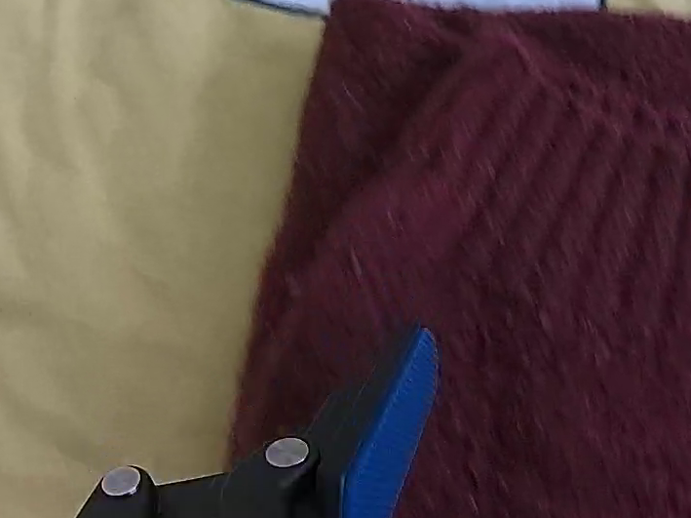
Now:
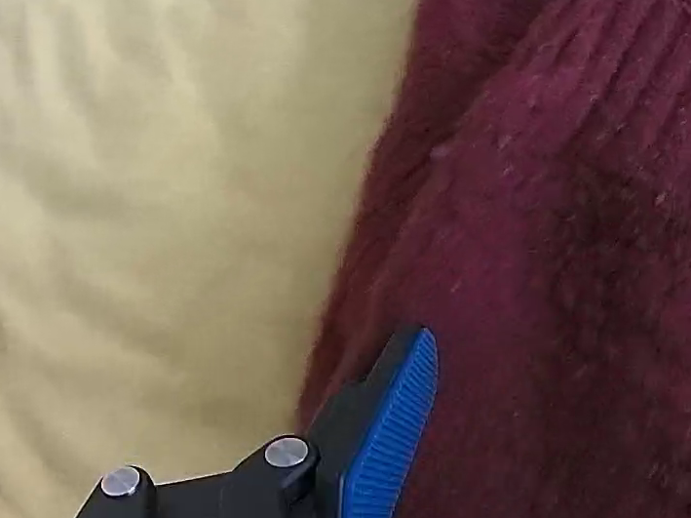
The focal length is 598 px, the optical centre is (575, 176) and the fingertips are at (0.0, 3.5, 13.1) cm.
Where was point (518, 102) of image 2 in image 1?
[388, 225]
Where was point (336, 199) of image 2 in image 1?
[234, 312]
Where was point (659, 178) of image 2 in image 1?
[541, 294]
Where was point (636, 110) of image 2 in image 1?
[519, 219]
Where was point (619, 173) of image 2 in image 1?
[500, 291]
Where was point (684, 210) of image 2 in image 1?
[569, 328]
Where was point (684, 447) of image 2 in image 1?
out of view
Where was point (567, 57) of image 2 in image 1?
[438, 166]
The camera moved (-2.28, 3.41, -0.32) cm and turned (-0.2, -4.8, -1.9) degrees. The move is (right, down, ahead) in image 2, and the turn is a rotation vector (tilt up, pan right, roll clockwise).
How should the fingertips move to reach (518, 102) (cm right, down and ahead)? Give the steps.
Match in image 1: (388, 225)
Lens distortion: small
Corrected for the turn = (388, 225) rotated by (0.2, 4.8, 1.9) degrees = (440, 217)
Parallax in y = 217 − 102 = 115 px
Pixels from centre = 217 − 176 = 41 px
Depth = (focal length × move down − pixels from centre × move ahead) / parallax = (598 × 3.41 − 41 × (-0.32)) / 115 = (2039.18 − (-13.12)) / 115 = 2052.3 / 115 = 17.8 cm
Right of the camera = (x − centre x) × depth / focal length = (518 − 575) × 17.8 / 598 = -1.7 cm
Down from the camera = (y − centre y) × depth / focal length = (102 − 176) × 17.8 / 598 = -2.2 cm
Offset = (right, down, depth) − fingertips = (-1.7, -2.2, 17.8) − (0.0, 3.5, 13.1) = (-1.7, -5.7, 4.7) cm
Between the fingers? no
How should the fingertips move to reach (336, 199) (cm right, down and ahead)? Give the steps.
Match in image 1: (234, 312)
Lens distortion: too large to triangulate
Depth ≈ 19.0 cm
Right of the camera ≈ -8.1 cm
Down from the camera ≈ 0.8 cm
Offset = (right, down, depth) − fingertips = (-8.1, 0.8, 19.0) − (0.0, 3.5, 13.1) = (-8.1, -2.7, 5.9) cm
Between the fingers? no
